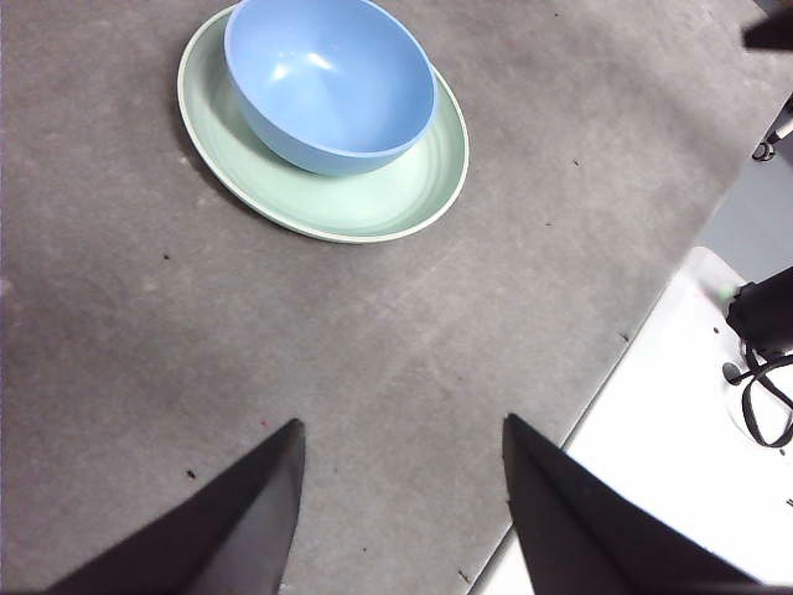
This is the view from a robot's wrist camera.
With respect to the fingers, the bowl at (328, 81) is located on the left.
Along where the gripper points, the separation between its tips and the bowl at (328, 81) is 0.338 meters.
